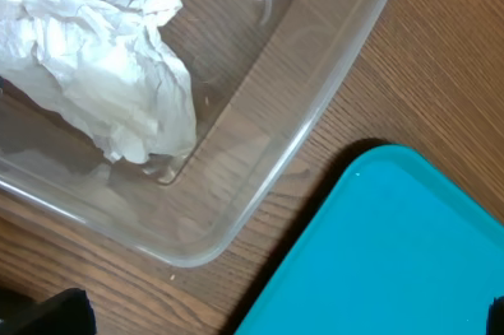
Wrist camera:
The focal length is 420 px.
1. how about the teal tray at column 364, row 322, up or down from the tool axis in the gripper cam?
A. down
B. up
A
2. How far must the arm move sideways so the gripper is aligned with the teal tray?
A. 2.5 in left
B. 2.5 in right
B
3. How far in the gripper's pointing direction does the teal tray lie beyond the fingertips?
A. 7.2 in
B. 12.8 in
A
